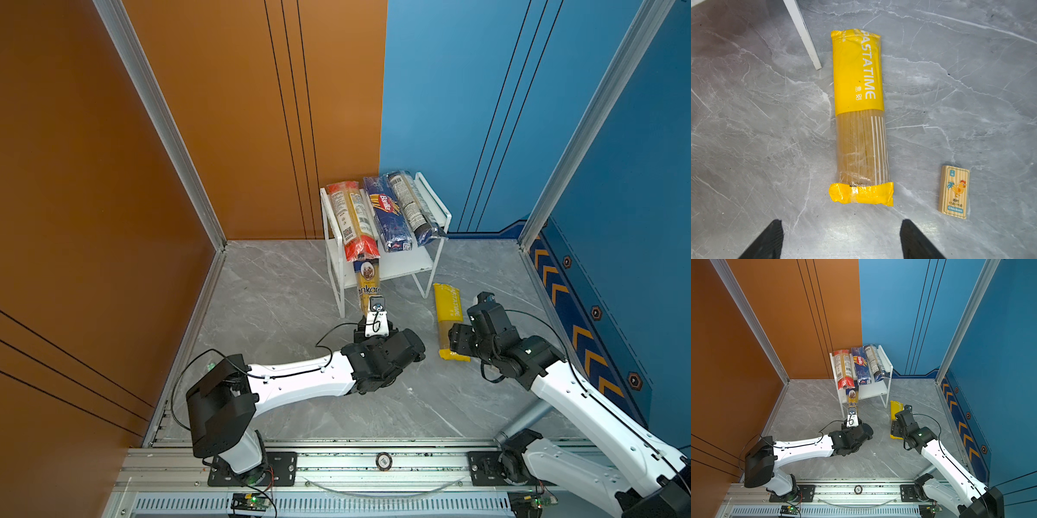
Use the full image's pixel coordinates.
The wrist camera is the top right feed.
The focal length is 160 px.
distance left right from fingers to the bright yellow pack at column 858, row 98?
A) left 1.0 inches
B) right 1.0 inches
B)
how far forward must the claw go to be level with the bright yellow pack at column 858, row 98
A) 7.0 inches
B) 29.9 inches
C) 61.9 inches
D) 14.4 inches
A)
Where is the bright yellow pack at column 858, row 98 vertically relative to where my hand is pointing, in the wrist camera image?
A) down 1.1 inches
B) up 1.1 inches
B)
